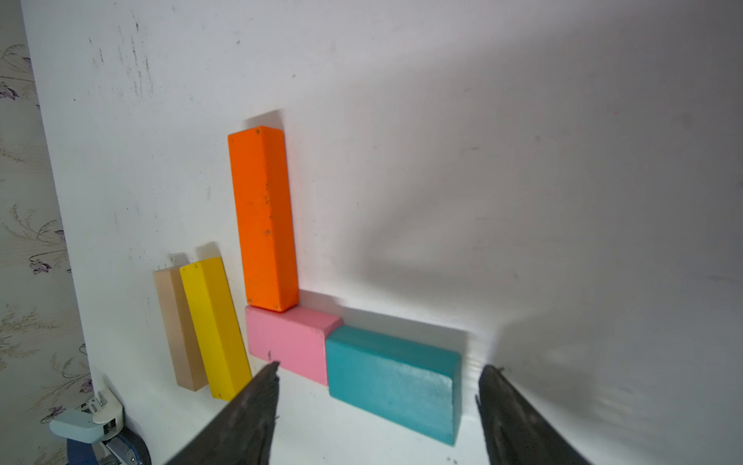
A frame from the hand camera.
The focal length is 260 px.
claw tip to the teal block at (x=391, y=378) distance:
1.1 centimeters
